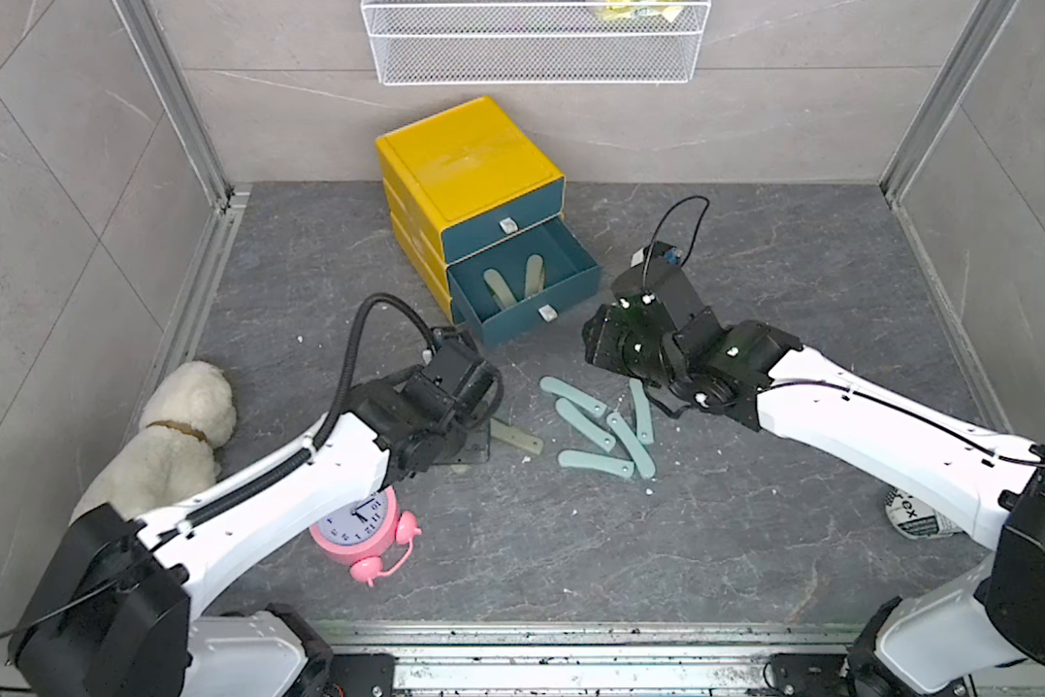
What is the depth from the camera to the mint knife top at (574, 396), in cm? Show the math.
Edge pixels: (540, 380), (607, 412)
True size: about 10.0 cm
Apparent size = sqrt((607 - 540)^2 + (412 - 380)^2) = 74 px
Focal length: about 710 px
Depth = focal length * true size / apparent size = 710 * 10.0 / 74 = 95.9 cm
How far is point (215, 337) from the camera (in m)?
1.05
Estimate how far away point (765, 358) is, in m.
0.59
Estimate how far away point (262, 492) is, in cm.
49.2
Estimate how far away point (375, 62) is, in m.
0.93
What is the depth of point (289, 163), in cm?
123.0
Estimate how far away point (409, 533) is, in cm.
85.2
